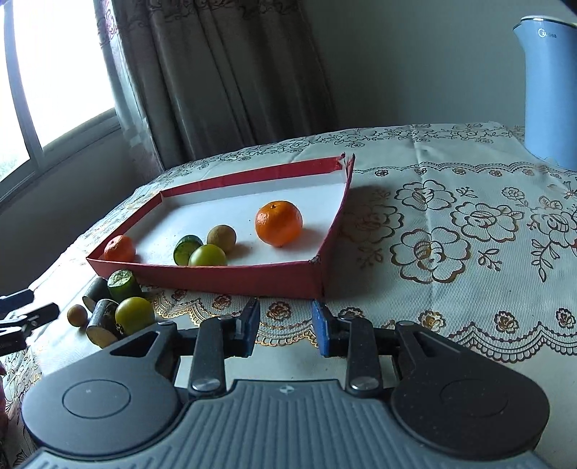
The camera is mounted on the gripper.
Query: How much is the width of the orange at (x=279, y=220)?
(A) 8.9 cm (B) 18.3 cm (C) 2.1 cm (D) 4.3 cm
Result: D
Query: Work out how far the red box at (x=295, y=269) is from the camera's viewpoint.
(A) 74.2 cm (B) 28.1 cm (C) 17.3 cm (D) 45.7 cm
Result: C
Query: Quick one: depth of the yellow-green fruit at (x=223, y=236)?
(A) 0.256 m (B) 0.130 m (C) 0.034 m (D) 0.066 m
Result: A
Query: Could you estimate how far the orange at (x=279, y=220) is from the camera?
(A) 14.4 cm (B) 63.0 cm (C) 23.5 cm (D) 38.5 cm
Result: C
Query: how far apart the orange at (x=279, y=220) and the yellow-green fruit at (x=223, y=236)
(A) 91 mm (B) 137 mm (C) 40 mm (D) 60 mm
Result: D
